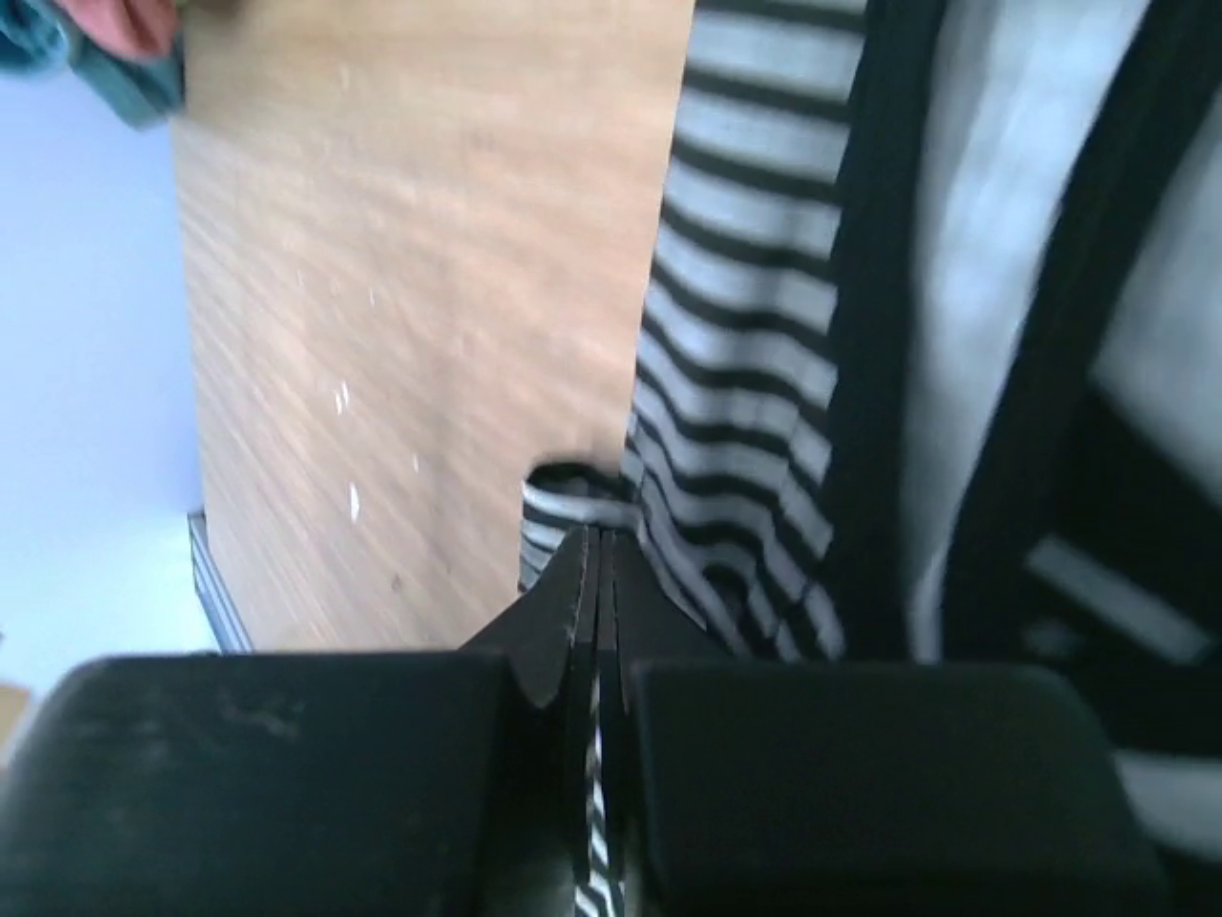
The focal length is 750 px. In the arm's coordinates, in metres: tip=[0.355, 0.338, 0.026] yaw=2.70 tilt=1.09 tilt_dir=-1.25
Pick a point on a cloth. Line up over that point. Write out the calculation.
Cloth: at (41, 39)
Spot straight below the gripper: (633, 540)
Gap right in the image ≈ -0.380 m
Gap up in the image ≈ 0.182 m
Image right, in the arm's axes = (cos(yaw), sin(yaw)) = (cos(2.70), sin(2.70)) = (-0.904, 0.427)
Image up, in the arm's axes = (-sin(yaw), cos(yaw)) = (-0.427, -0.904)
Move = gap right * image right + gap up * image up = -0.380 * (-0.904, 0.427) + 0.182 * (-0.427, -0.904) = (0.266, -0.327) m
Goal = tip + move = (0.355, 0.338) + (0.266, -0.327) = (0.621, 0.011) m
Distance to move = sqrt(0.266^2 + (-0.327)^2) = 0.422 m
Already lined up (within 0.02 m)? 0.422 >= 0.02, so no
